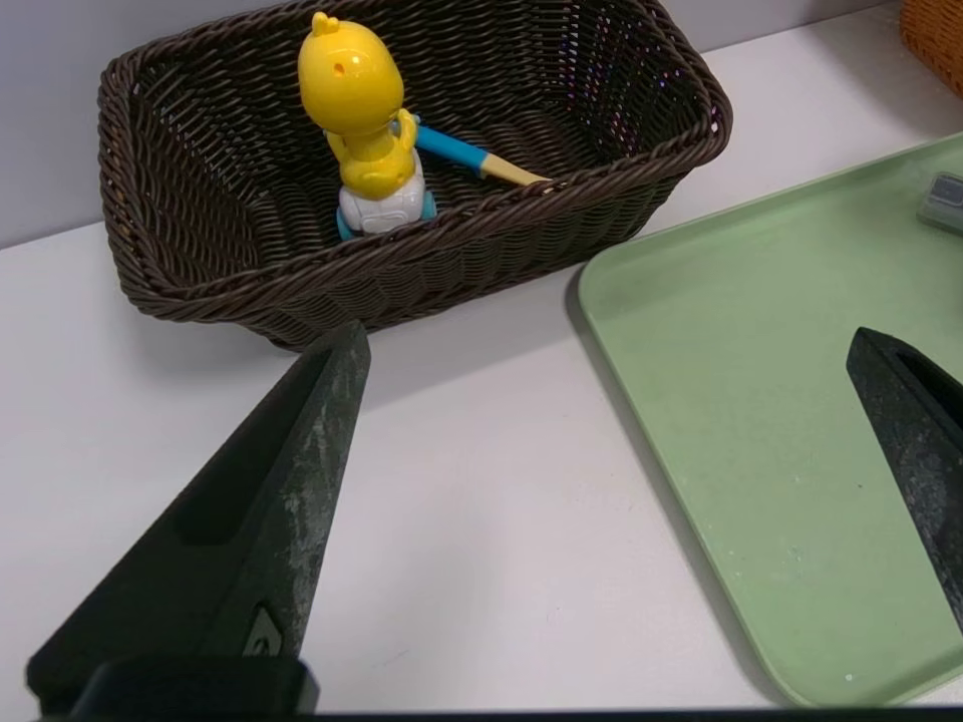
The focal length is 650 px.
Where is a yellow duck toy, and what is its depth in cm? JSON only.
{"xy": [350, 78], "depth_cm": 31.1}
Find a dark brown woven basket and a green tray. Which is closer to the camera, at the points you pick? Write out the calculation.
Dark brown woven basket: pixel (565, 81), depth ≈ 44.4 cm
Green tray: pixel (729, 302), depth ≈ 37.7 cm
Depths: 37.7 < 44.4
Closer: green tray
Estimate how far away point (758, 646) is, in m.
0.277
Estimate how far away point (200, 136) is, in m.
0.385
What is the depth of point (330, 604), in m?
0.302
